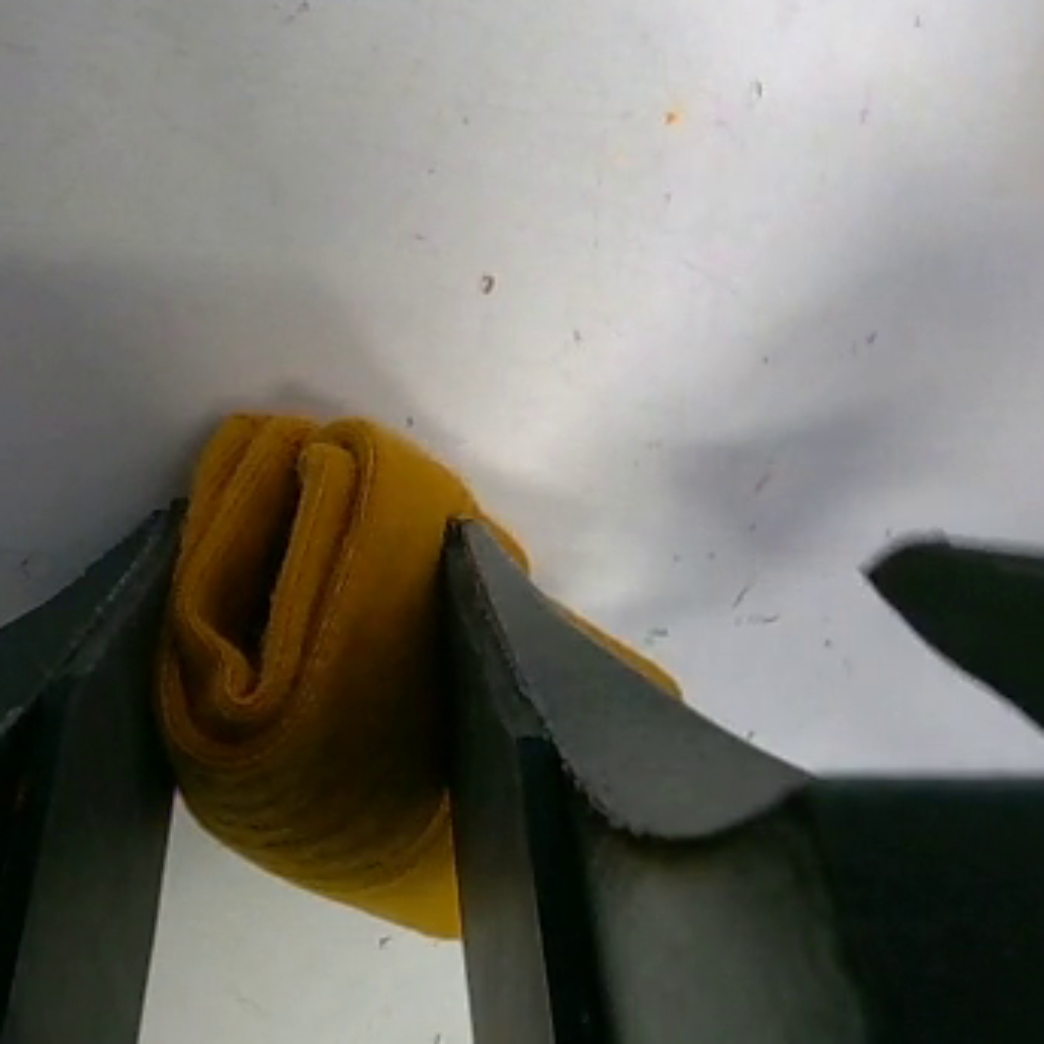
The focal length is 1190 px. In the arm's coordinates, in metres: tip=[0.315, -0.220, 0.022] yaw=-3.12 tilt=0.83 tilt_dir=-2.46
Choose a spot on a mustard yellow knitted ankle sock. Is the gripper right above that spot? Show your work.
Mustard yellow knitted ankle sock: pixel (301, 663)
Spot straight below the gripper: (251, 499)
Offset right in the image ~ -0.019 m (as if seen from straight overhead; perspective puts the point's pixel right of the landing spot)
Offset up in the image ~ 0.002 m
Image right, in the arm's axes = (cos(yaw), sin(yaw)) = (cos(-3.12), sin(-3.12)) = (-1.000, -0.022)
Image up, in the arm's axes = (-sin(yaw), cos(yaw)) = (0.022, -1.000)
Move = offset right * image right + offset up * image up = -0.019 * (-1.000, -0.022) + 0.002 * (0.022, -1.000) = (0.019, -0.002) m
Goal = tip + move = (0.315, -0.220) + (0.019, -0.002) = (0.334, -0.222) m
Distance to move = sqrt(0.019**2 + (-0.002)**2) = 0.019 m
Lined up (within 0.02 m)? 0.019 < 0.02, so yes
